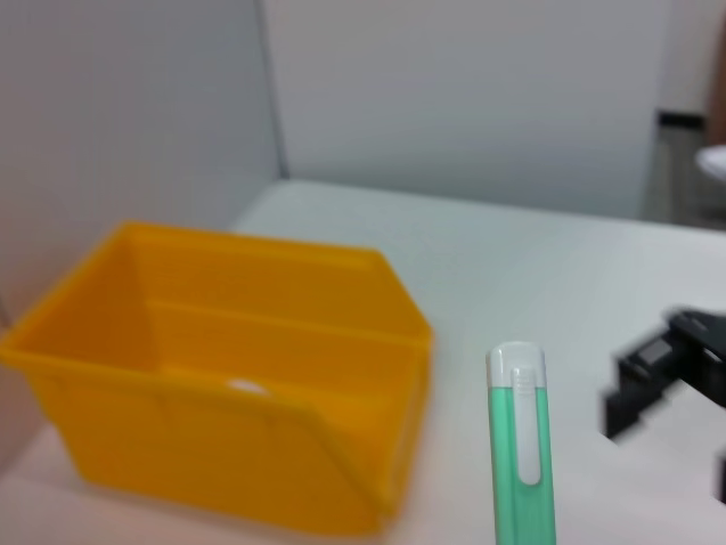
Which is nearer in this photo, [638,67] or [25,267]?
[25,267]

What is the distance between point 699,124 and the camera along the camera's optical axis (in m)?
2.42

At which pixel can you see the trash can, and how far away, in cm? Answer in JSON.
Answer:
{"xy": [226, 432], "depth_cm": 36.8}

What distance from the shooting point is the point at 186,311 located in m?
0.50

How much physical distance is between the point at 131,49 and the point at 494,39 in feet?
1.15

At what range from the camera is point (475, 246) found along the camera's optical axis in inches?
26.35

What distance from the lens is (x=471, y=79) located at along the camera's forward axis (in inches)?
28.31

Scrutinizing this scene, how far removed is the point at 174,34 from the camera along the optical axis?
578 mm

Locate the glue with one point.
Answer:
[521, 455]

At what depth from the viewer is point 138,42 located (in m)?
0.54

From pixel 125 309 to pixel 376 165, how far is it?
1.267ft

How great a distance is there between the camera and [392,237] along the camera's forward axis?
68.9 cm

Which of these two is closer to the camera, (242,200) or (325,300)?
(325,300)

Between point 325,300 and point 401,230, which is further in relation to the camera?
point 401,230

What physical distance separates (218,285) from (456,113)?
37.2 cm

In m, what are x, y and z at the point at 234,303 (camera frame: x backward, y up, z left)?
(-0.489, -0.022, 0.091)

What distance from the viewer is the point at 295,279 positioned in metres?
0.47

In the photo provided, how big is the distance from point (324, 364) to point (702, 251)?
379mm

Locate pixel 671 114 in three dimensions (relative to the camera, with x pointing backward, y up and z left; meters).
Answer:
(-2.483, 0.556, -1.086)
